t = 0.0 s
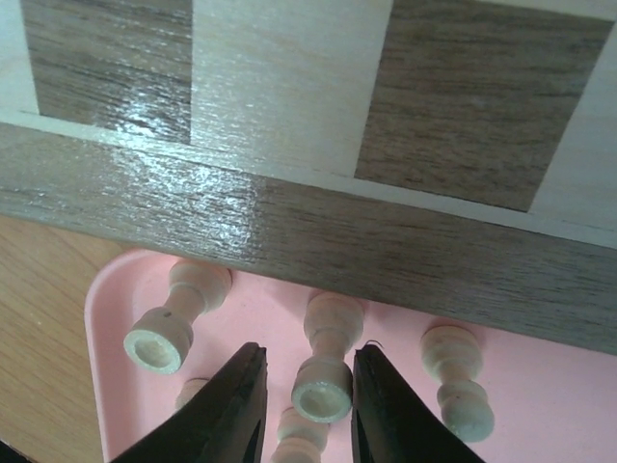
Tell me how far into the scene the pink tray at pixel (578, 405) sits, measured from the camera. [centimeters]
10.8
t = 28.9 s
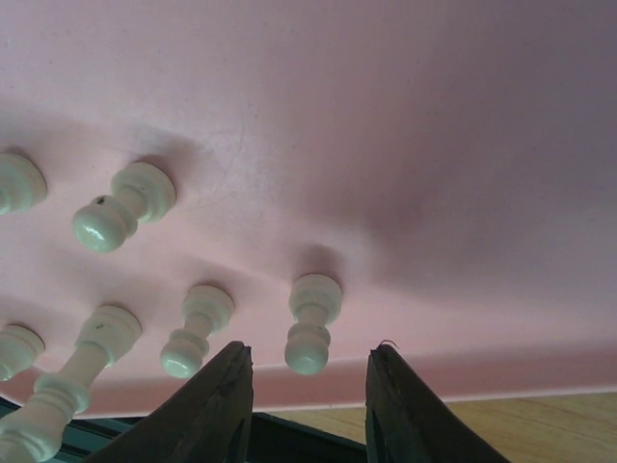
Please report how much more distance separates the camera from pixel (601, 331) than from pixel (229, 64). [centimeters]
2.5
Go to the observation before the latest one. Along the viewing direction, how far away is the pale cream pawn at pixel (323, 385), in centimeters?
7.8
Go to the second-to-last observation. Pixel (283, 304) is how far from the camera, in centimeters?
10.9
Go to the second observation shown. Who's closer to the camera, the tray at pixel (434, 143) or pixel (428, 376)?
tray at pixel (434, 143)
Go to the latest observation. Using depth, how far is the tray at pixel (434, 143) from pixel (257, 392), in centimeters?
10.3
